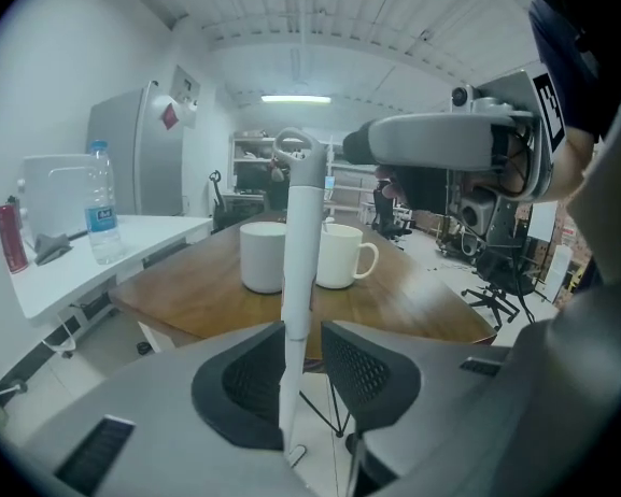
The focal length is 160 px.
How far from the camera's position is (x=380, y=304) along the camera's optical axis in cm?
23.2

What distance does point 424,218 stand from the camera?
13.713 feet

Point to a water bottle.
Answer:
(102, 221)

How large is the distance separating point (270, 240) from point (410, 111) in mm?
4548

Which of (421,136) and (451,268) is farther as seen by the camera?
(451,268)

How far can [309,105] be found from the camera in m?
2.848

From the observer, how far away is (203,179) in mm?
1860

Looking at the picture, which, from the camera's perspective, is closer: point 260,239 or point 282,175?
point 260,239

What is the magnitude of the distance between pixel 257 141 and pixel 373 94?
8.451ft

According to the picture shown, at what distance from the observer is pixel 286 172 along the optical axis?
1.401 metres

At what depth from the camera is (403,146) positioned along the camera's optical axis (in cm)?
7.1

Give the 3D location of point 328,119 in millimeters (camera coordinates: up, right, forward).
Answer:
(2907, 450, 3028)

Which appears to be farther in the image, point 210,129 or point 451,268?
point 451,268

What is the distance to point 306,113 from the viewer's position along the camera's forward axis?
2.940m

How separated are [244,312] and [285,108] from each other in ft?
13.831

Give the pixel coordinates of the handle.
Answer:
[296, 279]

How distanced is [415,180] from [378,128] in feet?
0.274

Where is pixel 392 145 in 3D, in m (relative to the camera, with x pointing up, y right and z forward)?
(0.055, 0.045, 0.072)

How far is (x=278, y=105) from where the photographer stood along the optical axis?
281.8 centimetres
